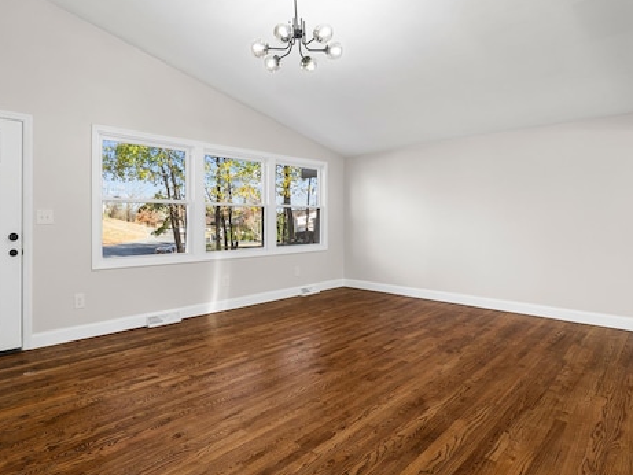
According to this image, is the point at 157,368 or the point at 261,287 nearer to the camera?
the point at 157,368

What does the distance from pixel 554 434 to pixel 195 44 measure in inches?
171

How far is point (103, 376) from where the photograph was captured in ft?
8.92

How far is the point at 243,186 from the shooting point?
5276 mm

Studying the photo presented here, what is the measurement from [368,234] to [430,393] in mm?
4028

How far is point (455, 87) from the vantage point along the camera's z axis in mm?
4224

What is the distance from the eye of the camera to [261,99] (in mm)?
4887

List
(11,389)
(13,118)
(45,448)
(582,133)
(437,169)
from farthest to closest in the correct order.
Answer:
(437,169) → (582,133) → (13,118) → (11,389) → (45,448)

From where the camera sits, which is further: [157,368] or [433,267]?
[433,267]

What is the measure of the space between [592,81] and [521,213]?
1683mm

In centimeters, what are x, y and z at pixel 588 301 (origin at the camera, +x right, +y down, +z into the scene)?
(307, 72, 469)

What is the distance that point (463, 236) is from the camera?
5.55 m

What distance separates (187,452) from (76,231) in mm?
2658

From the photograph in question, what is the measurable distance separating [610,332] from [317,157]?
170 inches

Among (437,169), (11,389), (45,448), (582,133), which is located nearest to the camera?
(45,448)

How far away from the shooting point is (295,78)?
4.31m

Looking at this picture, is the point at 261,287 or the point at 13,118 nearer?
the point at 13,118

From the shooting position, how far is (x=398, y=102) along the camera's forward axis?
4666 millimetres

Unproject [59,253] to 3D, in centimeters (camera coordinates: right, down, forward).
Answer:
(-250, 15, 340)

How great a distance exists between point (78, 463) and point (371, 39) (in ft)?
12.5

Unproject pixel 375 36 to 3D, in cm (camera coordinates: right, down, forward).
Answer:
(52, -185, 348)

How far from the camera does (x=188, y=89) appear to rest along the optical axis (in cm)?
441

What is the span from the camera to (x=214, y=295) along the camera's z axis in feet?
15.6
